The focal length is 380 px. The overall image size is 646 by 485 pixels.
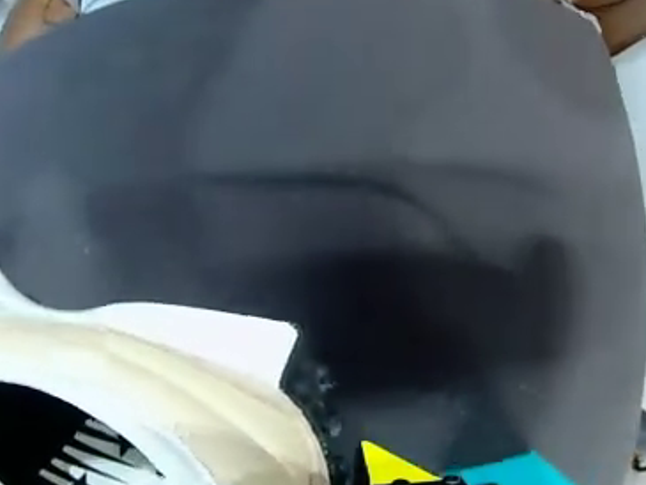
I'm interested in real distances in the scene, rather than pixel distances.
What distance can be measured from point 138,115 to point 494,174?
405 millimetres

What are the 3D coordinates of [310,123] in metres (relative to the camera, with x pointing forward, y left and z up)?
(0.382, 0.013, 0.127)

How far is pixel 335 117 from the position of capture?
38.4cm

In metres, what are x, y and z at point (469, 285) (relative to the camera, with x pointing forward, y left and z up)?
(0.378, -0.157, -0.043)

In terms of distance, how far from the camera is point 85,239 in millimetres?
362

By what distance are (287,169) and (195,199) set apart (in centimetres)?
9.9

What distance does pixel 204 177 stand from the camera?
0.373 metres

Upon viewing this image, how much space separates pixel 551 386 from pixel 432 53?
42.8cm

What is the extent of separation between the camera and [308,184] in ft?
1.238

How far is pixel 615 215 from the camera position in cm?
39.7

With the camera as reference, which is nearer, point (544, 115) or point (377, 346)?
point (377, 346)

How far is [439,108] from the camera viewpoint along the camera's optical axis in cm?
39.1

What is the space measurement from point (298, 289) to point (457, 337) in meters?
0.177

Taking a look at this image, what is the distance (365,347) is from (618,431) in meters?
0.432

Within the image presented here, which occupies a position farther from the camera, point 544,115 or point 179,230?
point 544,115

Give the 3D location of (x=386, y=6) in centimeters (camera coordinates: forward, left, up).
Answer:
(39.8, -7.6, 30.1)

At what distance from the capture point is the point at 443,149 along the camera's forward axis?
38.8 cm

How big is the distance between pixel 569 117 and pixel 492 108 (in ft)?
0.407

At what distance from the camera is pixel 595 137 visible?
1.324 feet

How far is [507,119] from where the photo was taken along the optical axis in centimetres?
39.6
